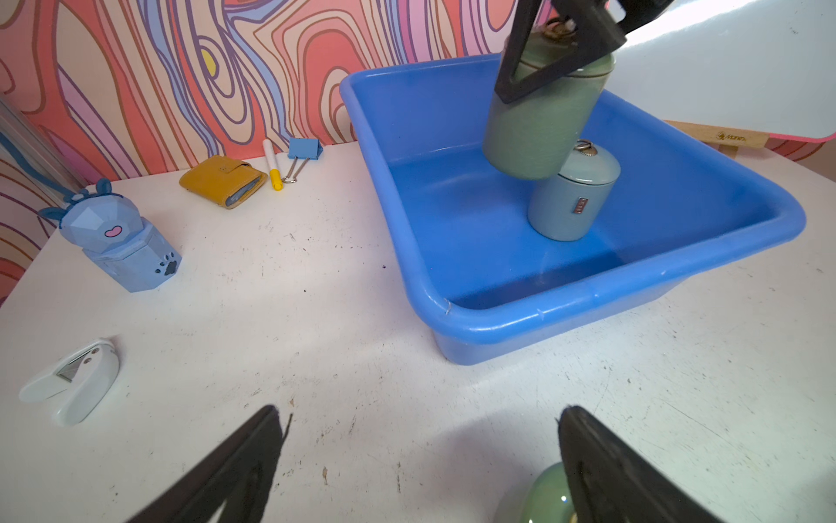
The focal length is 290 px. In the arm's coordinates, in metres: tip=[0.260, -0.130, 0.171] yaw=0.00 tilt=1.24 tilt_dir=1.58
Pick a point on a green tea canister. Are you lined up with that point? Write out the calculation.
Green tea canister: pixel (538, 123)
Spot straight below the gripper: (420, 497)
Gap right in the image ≈ 0.094 m
Gap up in the image ≈ 0.204 m
Image right, in the arm's axes = (cos(yaw), sin(yaw)) = (cos(0.00), sin(0.00)) = (1.000, 0.000)
Image up, in the arm's axes = (-sin(yaw), cos(yaw)) = (0.000, 1.000)
Move = gap right × image right + gap up × image up = 0.094 × (1.000, 0.000) + 0.204 × (0.000, 1.000) = (0.094, 0.204) m
Goal = tip + move = (0.260, -0.130) + (0.094, 0.204) = (0.354, 0.074) m
Length of the move = √(0.094² + 0.204²) = 0.225 m
Lined up (within 0.02 m)? 0.225 ≥ 0.02, so no
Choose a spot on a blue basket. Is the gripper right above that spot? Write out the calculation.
Blue basket: pixel (588, 290)
Spot straight below the gripper: (420, 497)
Gap right in the image ≈ 0.098 m
Gap up in the image ≈ 0.076 m
Image right, in the arm's axes = (cos(yaw), sin(yaw)) = (cos(0.00), sin(0.00)) = (1.000, 0.000)
Image up, in the arm's axes = (-sin(yaw), cos(yaw)) = (0.000, 1.000)
Move = gap right × image right + gap up × image up = 0.098 × (1.000, 0.000) + 0.076 × (0.000, 1.000) = (0.098, 0.076) m
Goal = tip + move = (0.260, -0.130) + (0.098, 0.076) = (0.358, -0.054) m
Length of the move = √(0.098² + 0.076²) = 0.124 m
Lined up (within 0.02 m)? 0.124 ≥ 0.02, so no
